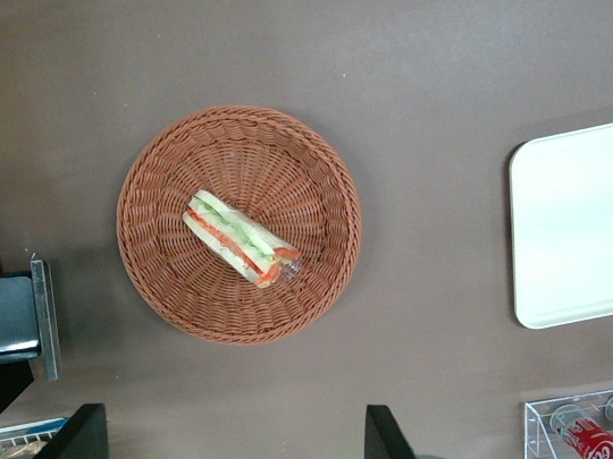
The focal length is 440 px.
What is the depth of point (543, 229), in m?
0.585
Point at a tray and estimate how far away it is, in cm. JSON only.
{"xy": [574, 227], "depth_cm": 58.5}
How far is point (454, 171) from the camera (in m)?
0.564
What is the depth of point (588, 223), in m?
0.584
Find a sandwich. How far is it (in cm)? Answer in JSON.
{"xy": [243, 238], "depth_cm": 48.6}
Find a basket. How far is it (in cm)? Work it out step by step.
Pixel: (315, 163)
Edges: (116, 225), (361, 225)
Apparent size = 361 − 116 = 245 px
Real size ≈ 29.2 cm
Distance from the camera = focal length × real size ÷ apparent size = 440 × 29.2 ÷ 245 = 52.4 cm
